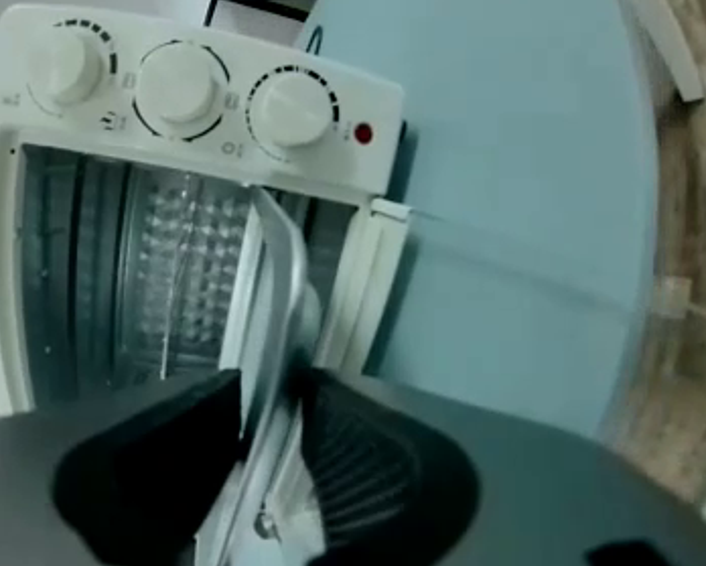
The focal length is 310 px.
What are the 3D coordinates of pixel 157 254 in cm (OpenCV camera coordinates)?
(-25.6, -3.0, 34.9)

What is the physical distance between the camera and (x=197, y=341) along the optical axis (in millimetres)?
428

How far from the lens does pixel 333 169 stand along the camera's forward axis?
168 mm

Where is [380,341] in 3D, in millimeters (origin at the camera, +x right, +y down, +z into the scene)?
(19, 41, 219)

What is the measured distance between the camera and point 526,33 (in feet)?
0.393

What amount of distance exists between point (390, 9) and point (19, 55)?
0.309 m

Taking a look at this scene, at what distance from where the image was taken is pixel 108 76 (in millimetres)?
96

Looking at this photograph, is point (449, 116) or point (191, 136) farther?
point (449, 116)

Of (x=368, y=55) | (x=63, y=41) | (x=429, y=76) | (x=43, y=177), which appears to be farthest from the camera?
(x=368, y=55)

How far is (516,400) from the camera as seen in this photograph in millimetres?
130

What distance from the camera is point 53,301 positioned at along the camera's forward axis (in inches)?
6.61

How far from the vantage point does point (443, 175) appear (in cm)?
18.0

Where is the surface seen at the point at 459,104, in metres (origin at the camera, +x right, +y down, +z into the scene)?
(0.069, -0.104, 0.167)

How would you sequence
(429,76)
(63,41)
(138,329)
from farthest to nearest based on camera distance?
(138,329) → (429,76) → (63,41)

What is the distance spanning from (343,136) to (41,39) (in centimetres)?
17.6

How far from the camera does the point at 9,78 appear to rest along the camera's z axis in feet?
0.227

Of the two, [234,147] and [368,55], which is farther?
[368,55]

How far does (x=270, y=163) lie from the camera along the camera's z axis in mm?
151

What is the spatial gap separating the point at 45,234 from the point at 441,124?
280mm

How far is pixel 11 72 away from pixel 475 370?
11.16 inches

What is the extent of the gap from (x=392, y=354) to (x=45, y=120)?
0.808ft

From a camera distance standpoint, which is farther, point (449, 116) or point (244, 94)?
point (449, 116)

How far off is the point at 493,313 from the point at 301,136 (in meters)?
0.125
